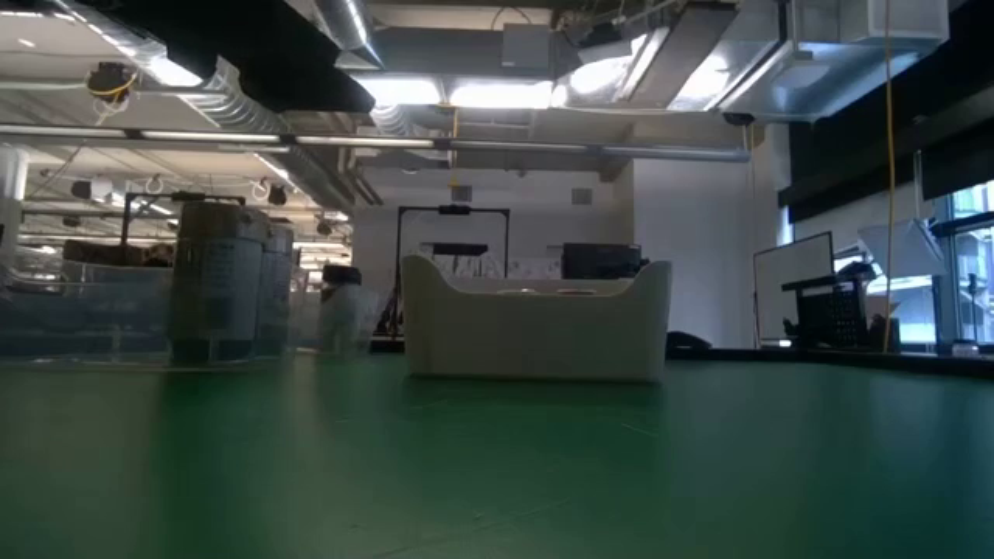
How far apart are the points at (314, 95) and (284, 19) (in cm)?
8.2
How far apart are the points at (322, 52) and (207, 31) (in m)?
0.050
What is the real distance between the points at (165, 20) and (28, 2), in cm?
15.7
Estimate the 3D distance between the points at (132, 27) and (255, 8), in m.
0.098
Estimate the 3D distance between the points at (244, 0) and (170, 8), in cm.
3.2
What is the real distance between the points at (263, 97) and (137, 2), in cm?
7.7
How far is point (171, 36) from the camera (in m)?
0.233
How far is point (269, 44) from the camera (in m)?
0.240
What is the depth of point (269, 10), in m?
0.238
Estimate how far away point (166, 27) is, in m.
0.226
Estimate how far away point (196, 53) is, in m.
0.293
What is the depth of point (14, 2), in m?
0.293
